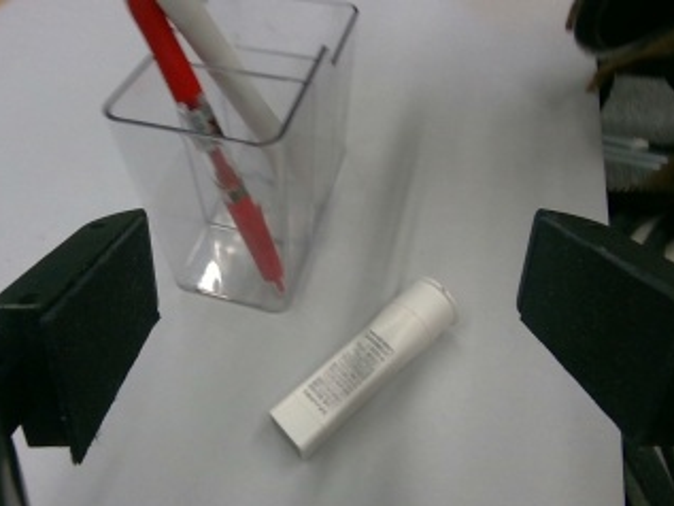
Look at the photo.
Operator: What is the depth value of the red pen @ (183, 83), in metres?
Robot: The range from the camera to the red pen @ (183, 83) is 0.170 m.
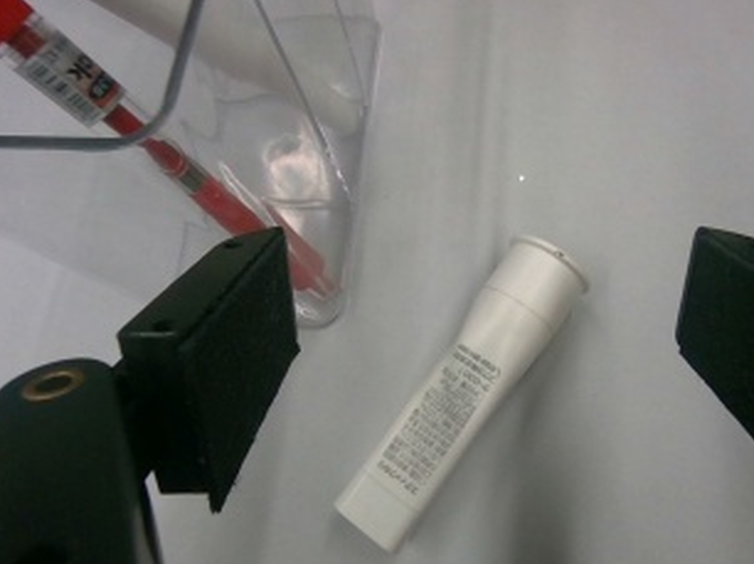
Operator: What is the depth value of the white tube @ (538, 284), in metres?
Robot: The range from the camera to the white tube @ (538, 284) is 0.145 m.
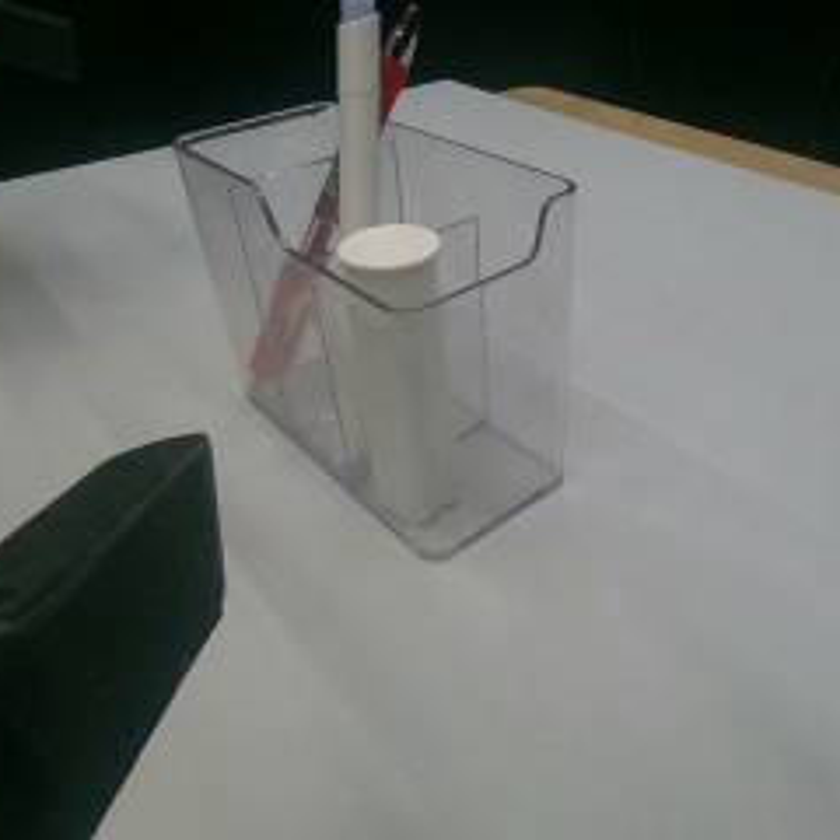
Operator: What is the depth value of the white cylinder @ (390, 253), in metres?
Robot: The range from the camera to the white cylinder @ (390, 253) is 0.193 m.
